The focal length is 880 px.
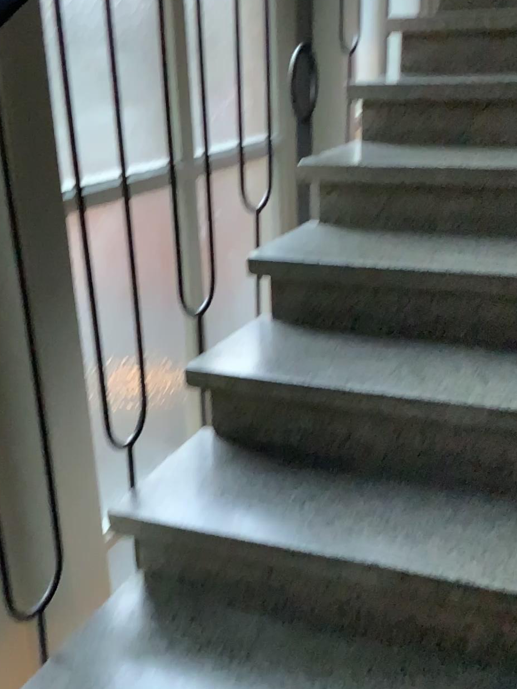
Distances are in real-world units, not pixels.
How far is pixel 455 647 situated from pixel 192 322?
1.41m

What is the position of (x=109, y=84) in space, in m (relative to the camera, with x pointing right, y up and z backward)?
(-0.37, 0.65, -2.25)

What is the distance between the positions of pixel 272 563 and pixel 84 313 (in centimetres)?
54

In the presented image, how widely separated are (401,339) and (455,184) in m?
0.46

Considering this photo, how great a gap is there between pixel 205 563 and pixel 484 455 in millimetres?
537

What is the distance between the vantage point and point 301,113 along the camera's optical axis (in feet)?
9.49

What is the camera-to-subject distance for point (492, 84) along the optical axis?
2.42 m

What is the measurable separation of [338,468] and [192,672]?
0.50 m

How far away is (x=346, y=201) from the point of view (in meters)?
2.21

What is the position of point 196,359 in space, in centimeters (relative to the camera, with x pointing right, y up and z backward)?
(-13, -3, -187)

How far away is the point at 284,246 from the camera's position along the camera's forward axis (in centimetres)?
216

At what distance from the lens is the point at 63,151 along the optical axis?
1733 mm

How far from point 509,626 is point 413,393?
48 centimetres

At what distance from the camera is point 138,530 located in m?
1.54

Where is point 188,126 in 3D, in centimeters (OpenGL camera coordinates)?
(-19, 60, -248)

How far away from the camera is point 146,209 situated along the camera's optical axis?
2437 millimetres

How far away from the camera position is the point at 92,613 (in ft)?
6.23

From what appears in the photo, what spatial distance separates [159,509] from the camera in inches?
61.3
